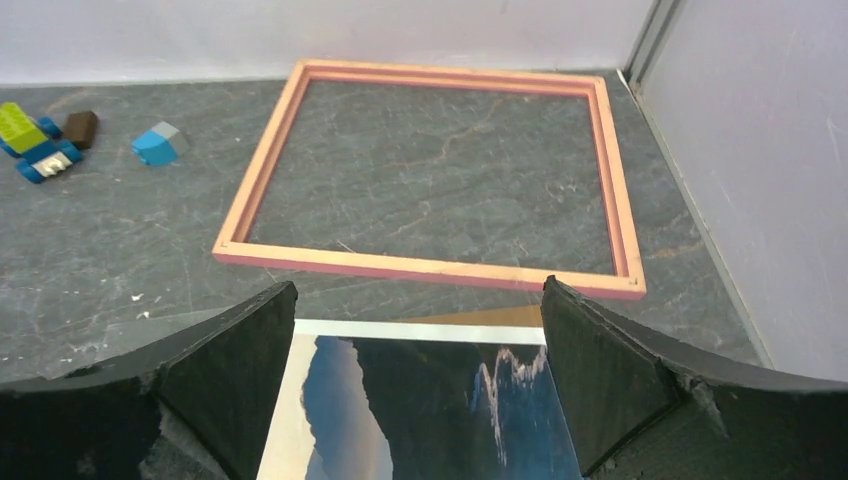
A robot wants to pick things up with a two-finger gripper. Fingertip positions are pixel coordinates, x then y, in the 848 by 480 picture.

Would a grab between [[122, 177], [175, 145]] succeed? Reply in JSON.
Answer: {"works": false, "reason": "finger_hits_object"}

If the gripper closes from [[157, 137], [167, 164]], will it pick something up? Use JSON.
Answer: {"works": true}

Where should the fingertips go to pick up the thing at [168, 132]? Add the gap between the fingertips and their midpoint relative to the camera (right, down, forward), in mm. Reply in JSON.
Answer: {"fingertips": [[131, 156], [198, 146]], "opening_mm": 82, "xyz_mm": [-323, -114, 540]}

